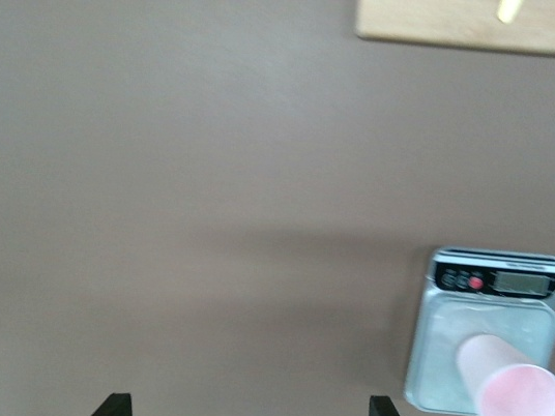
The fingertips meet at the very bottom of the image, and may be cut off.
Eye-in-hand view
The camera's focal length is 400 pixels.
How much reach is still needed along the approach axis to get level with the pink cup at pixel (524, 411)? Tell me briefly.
19.8 centimeters forward.
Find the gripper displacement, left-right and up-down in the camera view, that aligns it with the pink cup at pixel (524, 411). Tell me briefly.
24.0 centimeters to the right and 10.3 centimeters down.
